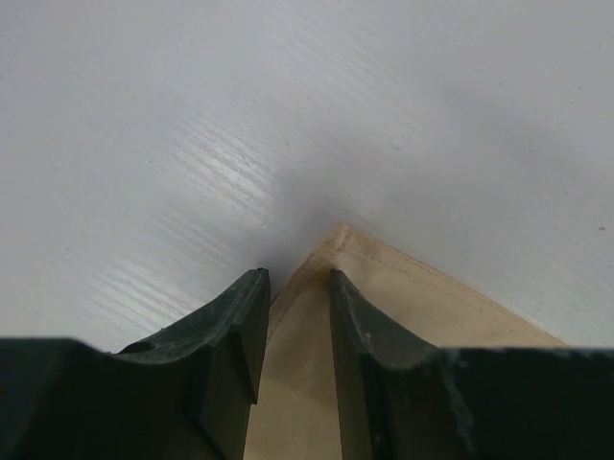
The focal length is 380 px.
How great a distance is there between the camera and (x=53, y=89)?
0.15m

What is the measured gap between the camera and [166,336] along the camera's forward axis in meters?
0.08

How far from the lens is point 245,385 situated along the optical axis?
0.10 metres

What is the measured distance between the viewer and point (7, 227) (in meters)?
0.15

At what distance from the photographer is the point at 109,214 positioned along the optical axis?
0.493 feet

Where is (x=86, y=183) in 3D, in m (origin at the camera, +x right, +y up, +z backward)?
(-0.090, 0.020, -0.149)

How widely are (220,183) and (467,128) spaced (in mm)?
101

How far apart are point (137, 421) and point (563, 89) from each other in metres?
0.18

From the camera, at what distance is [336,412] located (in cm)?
15.3

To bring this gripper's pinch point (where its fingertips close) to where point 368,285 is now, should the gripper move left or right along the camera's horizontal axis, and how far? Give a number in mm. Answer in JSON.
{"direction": "right", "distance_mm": 28}

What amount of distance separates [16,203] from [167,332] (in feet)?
0.38

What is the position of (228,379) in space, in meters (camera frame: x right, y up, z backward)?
(-0.017, -0.031, -0.078)

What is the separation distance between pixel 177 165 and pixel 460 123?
0.11 m

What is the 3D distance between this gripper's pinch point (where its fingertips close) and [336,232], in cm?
2.2

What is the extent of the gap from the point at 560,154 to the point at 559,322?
0.228 ft

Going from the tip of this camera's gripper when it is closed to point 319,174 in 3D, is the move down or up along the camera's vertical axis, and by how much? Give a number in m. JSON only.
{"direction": "up", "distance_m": 0.040}

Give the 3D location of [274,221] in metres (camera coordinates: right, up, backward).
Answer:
(-0.015, 0.005, -0.151)

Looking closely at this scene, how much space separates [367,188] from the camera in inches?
5.92

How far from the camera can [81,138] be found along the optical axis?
0.485 ft

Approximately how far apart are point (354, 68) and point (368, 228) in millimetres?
63

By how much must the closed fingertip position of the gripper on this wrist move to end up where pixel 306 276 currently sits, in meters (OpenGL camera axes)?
(0.003, -0.001, -0.002)

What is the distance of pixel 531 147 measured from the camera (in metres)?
0.15
